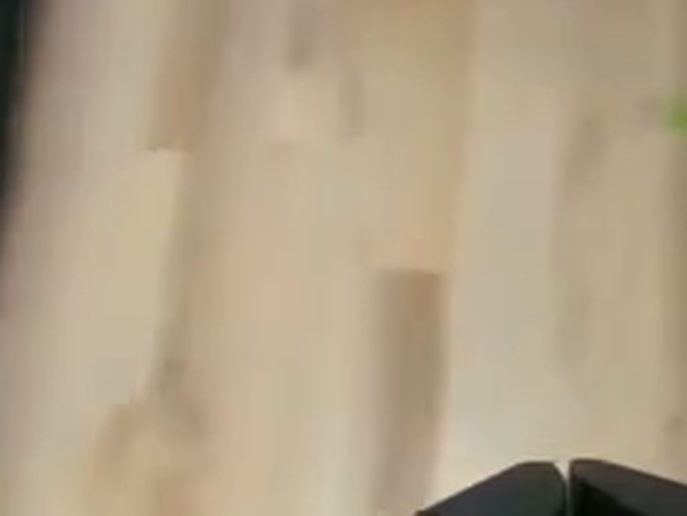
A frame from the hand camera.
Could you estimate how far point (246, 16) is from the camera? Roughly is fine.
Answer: Somewhere near 48 centimeters.
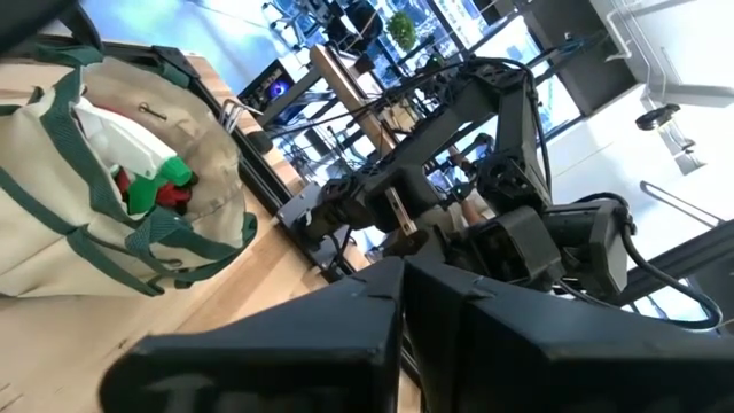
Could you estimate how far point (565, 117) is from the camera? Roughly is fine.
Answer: Somewhere near 440 centimeters.
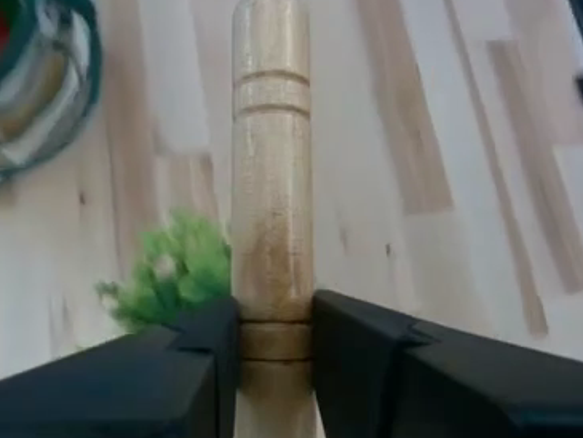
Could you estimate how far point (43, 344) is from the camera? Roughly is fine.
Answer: Somewhere near 35 centimeters.
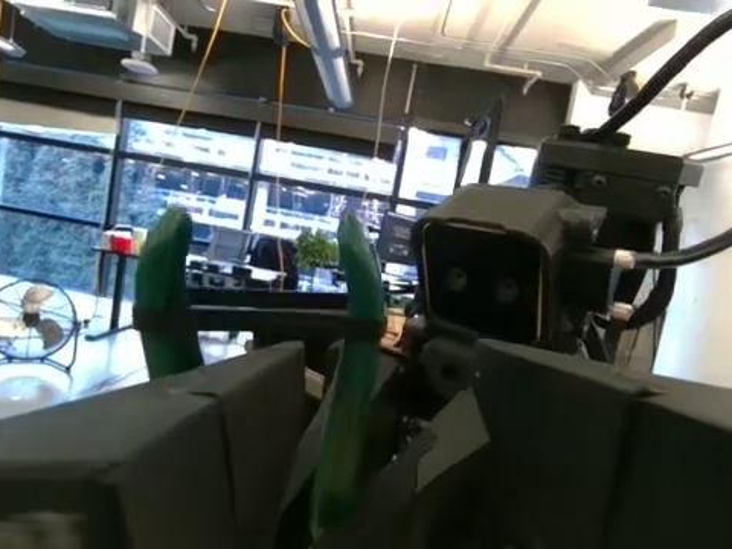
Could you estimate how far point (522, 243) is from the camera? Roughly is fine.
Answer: Somewhere near 15 centimeters.
